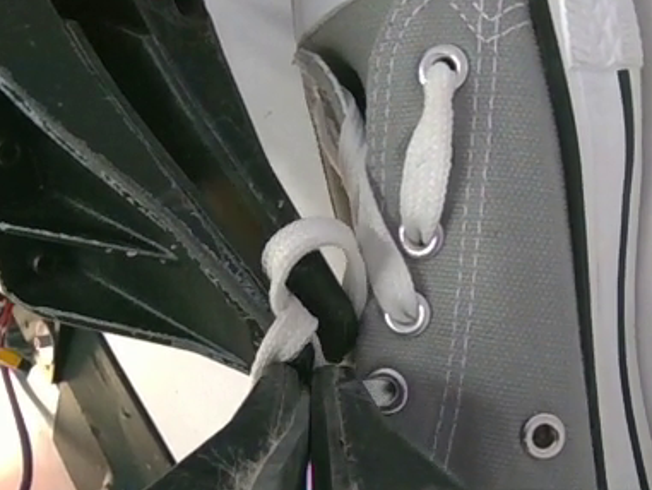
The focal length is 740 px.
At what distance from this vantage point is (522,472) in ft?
0.51

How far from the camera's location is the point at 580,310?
0.505 feet

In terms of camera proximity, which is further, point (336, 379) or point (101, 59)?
point (101, 59)

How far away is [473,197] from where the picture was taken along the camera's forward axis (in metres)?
0.15

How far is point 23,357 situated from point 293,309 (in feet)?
1.50

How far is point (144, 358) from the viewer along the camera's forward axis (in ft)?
1.27

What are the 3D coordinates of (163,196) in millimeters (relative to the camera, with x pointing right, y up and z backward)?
(-31, 9, -143)

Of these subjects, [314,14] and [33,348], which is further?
[33,348]

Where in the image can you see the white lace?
[308,247]

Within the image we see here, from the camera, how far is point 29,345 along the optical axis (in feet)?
1.70

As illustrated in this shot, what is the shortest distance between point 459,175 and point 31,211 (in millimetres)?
95

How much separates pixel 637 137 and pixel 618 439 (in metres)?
0.07

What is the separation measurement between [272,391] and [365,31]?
80 millimetres

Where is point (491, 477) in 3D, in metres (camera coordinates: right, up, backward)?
(0.035, -0.049, -0.153)

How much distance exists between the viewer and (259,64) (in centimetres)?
27.3

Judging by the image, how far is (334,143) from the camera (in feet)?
0.53

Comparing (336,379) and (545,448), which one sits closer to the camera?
(336,379)

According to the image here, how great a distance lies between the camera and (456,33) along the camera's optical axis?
15.1 cm
